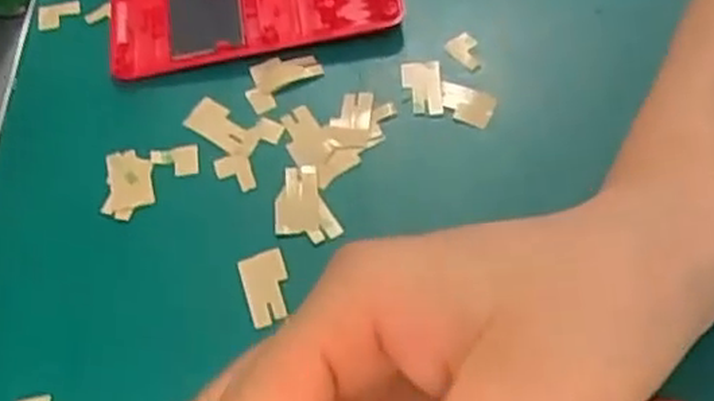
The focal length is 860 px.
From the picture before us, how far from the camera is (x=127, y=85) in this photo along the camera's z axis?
35.2 cm

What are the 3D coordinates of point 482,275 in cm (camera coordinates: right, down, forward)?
(2.6, 1.5, 17.5)

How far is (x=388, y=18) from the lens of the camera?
1.150ft

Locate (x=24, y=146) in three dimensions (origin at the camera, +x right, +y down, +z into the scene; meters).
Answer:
(-0.127, -0.021, 0.329)

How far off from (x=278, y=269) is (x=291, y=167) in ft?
0.136

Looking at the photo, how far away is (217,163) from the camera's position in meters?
0.330

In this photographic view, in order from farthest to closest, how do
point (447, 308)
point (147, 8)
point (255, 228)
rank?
1. point (147, 8)
2. point (255, 228)
3. point (447, 308)

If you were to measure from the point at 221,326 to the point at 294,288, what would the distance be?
0.028 meters

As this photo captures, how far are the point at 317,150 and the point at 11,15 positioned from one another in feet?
0.521

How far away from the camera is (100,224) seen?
0.318 metres

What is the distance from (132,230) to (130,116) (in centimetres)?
5.3

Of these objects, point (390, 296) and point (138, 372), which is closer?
point (390, 296)

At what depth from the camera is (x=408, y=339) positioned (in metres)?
0.173

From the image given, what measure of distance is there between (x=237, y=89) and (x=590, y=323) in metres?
0.210

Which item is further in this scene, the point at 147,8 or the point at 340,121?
the point at 147,8

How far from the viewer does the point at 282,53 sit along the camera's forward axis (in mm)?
354

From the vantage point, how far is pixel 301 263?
30.4cm

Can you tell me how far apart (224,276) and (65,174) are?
0.254 feet

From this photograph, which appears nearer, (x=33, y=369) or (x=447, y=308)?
(x=447, y=308)

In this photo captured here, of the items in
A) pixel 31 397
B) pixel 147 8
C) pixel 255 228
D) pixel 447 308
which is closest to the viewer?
pixel 447 308

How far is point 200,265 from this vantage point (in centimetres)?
30.7

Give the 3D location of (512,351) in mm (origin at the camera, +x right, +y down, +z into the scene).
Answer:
(31, 30, 169)

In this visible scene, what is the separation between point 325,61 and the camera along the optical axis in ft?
1.158
